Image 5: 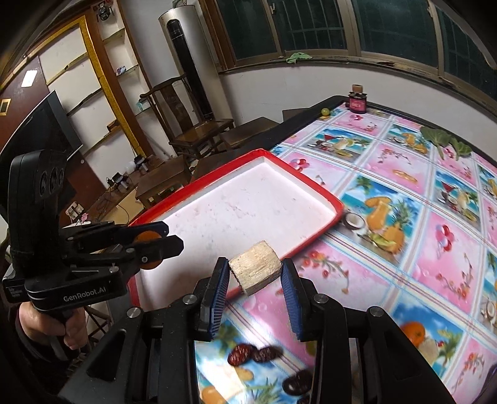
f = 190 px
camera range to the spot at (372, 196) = 25.8 cm.
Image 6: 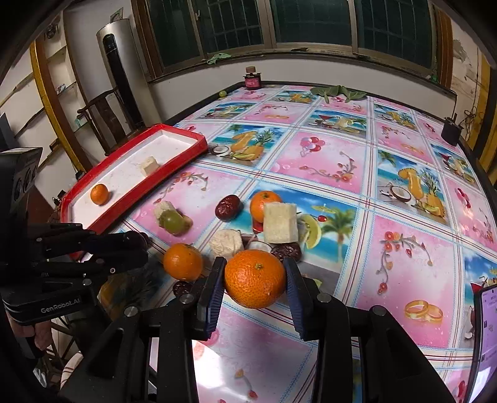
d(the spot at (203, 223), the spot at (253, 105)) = 38.9 cm.
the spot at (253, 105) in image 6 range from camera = 45.4 cm.
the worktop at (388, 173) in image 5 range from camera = 27.7 cm.
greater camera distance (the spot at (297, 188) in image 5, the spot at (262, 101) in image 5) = The spot at (262, 101) in image 5.
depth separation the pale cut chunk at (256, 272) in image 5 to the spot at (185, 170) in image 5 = 100.1 cm.
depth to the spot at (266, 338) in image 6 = 12.6 cm.
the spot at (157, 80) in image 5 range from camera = 131.9 cm.
